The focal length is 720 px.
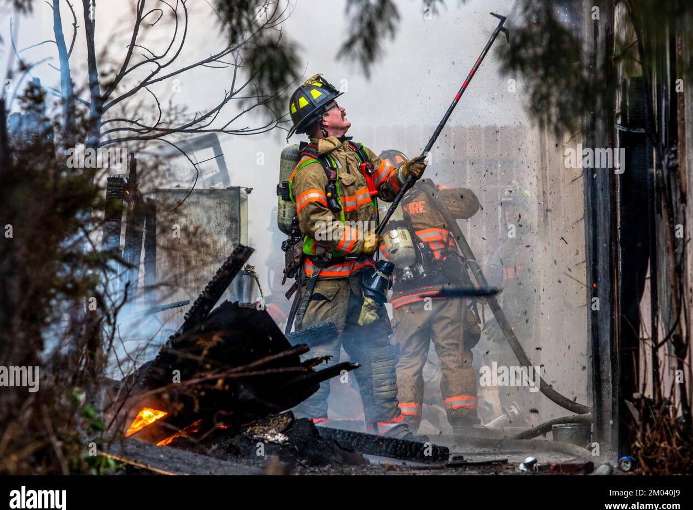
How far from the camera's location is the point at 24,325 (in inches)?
95.7

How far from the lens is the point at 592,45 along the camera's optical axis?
4849 mm

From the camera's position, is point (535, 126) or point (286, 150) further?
point (535, 126)

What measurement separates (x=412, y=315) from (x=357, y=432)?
219 cm

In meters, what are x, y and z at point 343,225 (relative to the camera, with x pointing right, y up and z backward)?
(-0.02, 0.20, -4.90)

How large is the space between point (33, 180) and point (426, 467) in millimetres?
2652

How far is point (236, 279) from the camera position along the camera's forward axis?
787 cm

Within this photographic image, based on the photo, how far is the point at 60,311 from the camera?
266cm

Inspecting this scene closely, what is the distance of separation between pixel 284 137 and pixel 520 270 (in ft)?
9.28

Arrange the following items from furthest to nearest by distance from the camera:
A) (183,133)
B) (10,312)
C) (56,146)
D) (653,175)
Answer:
(183,133)
(653,175)
(56,146)
(10,312)

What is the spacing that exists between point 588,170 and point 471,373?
213 cm

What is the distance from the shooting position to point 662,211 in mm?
3669

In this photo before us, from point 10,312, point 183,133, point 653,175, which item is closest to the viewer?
point 10,312

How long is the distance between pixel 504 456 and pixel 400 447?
2.82 ft

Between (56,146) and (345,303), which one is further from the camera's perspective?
(345,303)

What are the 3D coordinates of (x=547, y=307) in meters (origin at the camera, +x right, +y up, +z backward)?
(2.03, -0.53, -7.25)

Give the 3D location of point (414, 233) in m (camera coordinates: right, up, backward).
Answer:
(0.61, 0.19, -6.37)

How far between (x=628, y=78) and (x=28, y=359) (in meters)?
3.54

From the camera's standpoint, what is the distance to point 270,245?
30.8 feet

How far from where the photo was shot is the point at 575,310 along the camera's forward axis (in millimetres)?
6370

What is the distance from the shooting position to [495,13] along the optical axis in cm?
543

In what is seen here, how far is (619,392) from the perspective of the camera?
4223 millimetres

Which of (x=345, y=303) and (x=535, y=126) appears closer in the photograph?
(x=345, y=303)
